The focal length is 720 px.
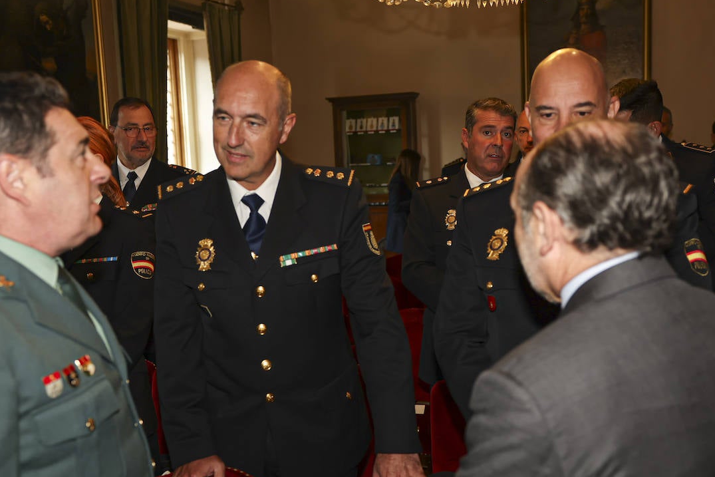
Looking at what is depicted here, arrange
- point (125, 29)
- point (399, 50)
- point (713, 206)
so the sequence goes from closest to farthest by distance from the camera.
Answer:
point (713, 206), point (125, 29), point (399, 50)

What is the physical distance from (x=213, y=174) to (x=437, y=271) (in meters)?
1.32

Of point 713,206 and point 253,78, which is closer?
point 253,78

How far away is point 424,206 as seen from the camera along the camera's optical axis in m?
3.45

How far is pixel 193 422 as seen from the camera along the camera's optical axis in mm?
1907

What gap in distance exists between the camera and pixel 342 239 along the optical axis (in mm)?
2035

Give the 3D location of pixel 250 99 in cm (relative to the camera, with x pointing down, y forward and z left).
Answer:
(-38, 198, 30)

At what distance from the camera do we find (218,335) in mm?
1979

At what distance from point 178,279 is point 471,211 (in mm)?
844

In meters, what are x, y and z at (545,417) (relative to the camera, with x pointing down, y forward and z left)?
(0.22, 0.90, -0.24)

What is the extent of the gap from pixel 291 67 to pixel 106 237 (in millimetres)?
7496

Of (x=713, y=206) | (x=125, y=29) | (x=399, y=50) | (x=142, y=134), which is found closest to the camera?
(x=713, y=206)

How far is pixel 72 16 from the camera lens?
5962 millimetres

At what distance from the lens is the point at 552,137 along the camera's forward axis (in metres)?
1.06

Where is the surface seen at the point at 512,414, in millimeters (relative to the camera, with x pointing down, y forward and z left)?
(227, 917, -199)

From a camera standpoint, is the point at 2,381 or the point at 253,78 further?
the point at 253,78

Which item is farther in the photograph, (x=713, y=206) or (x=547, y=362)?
(x=713, y=206)

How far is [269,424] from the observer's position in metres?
1.93

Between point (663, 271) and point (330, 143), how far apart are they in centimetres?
873

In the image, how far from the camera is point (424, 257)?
10.8 feet

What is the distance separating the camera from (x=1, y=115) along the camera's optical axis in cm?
112

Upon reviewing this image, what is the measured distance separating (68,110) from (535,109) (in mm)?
1212

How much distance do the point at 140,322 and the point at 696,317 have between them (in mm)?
2011
